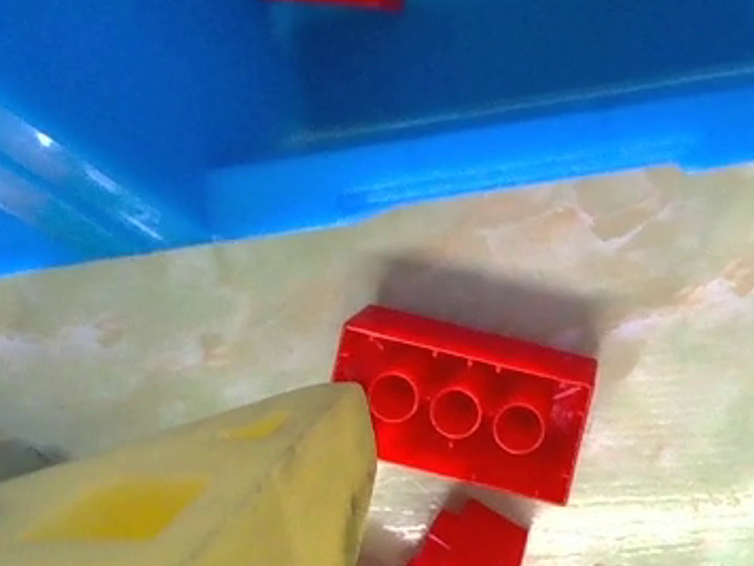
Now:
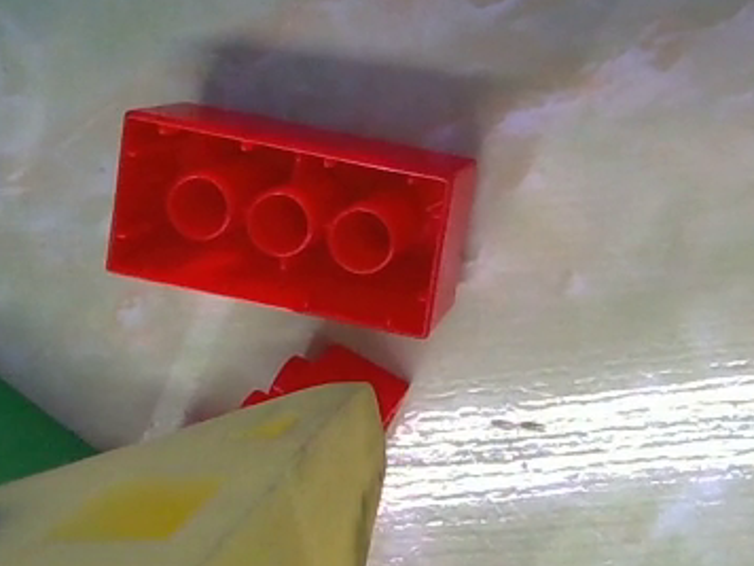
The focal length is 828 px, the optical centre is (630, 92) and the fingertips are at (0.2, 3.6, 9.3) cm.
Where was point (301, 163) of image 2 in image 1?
[475, 367]
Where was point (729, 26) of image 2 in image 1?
out of view
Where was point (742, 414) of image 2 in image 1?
out of view
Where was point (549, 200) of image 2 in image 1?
[648, 390]
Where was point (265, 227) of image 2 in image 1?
[444, 415]
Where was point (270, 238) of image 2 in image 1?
[447, 423]
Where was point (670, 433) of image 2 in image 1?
out of view
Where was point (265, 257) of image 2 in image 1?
[442, 437]
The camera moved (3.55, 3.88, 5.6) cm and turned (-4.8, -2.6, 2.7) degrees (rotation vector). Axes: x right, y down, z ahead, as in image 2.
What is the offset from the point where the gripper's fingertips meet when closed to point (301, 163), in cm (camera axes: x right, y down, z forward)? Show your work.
Same point in image 1: (475, 367)
Lens distortion: small
Without the rotation = (475, 367) rotated by (4.8, 2.6, -2.7) degrees = (528, 296)
Parallax in x = 528 - 301 = 227 px
Pixels from centre = 528 - 630 = -102 px
Depth = (focal length · move right - pixels from centre · move ahead) / parallax = (828 · 3.55 - (-102) · 5.6) / 227 = (2939.4 - (-571.2)) / 227 = 3510.6 / 227 = 15.5 cm
Right of the camera = (x - centre x) · depth / focal length = (301 - 630) · 15.5 / 828 = -6.2 cm
Down from the camera = (y - centre y) · depth / focal length = (163 - 92) · 15.5 / 828 = 1.3 cm
Offset = (right, down, depth) - fingertips = (-6.2, 1.3, 15.5) - (0.2, 3.6, 9.3) = (-6.4, -2.3, 6.2) cm
Is that point where the fingertips would close? no
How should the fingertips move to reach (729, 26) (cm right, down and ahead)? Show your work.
Same point in image 1: out of view, so can't triangulate
Depth by eye ≈ 16.7 cm
Right of the camera = (x - centre x) · depth / focal length = (729 - 630) · 16.7 / 828 = 2.0 cm
Down from the camera = (y - centre y) · depth / focal length = (26 - 92) · 16.7 / 828 = -1.3 cm
Offset = (right, down, depth) - fingertips = (2.0, -1.3, 16.7) - (0.2, 3.6, 9.3) = (1.8, -4.9, 7.4) cm
Is that point where the fingertips would close? no
